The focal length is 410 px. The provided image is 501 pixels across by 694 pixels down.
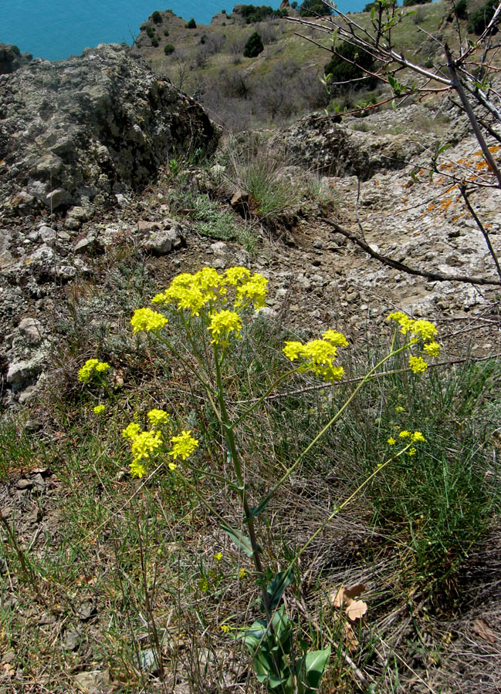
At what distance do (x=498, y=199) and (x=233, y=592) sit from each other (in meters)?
4.09

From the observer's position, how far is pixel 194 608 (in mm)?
1688

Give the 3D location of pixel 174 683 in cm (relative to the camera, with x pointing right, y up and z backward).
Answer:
(-25, -109, -132)

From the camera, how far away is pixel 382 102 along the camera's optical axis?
182 cm

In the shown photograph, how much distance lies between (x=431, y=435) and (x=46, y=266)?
305cm

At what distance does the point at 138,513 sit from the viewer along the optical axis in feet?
6.77

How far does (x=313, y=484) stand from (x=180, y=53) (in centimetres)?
3509

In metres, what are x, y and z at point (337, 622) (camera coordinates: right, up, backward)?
(0.35, -1.10, -1.62)

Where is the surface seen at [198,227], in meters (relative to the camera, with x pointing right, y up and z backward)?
(-0.53, 1.22, -4.14)

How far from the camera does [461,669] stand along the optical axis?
1.52 m

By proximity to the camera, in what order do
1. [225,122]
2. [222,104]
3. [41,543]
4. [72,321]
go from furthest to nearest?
[222,104] → [225,122] → [72,321] → [41,543]

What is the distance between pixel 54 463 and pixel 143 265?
71.3 inches

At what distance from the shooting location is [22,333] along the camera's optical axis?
296 centimetres

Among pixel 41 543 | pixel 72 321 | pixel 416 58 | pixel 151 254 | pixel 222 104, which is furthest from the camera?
pixel 416 58

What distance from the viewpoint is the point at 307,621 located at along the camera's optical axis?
157cm

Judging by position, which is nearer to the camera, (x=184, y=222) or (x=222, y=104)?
(x=184, y=222)

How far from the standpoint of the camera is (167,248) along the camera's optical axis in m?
3.79

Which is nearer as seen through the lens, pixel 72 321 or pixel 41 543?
pixel 41 543

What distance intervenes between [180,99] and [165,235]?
98.5 inches

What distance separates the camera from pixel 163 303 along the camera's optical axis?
4.75 ft

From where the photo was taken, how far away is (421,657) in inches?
61.9

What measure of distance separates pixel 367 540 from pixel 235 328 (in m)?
1.30

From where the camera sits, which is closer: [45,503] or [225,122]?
[45,503]
